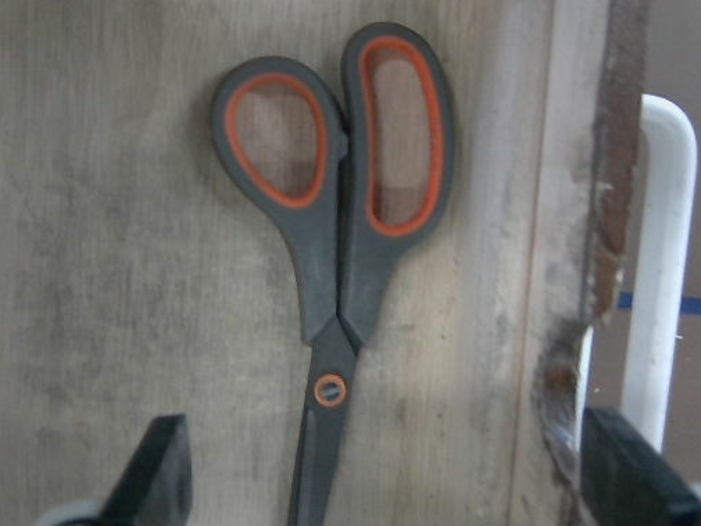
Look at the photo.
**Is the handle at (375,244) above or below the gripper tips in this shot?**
above

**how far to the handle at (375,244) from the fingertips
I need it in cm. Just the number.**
6.0

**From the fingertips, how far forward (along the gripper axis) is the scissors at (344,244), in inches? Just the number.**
1.9

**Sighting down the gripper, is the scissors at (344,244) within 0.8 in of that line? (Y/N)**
N

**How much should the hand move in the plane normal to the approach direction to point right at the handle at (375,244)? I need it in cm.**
right by 0.1, then up by 3.7

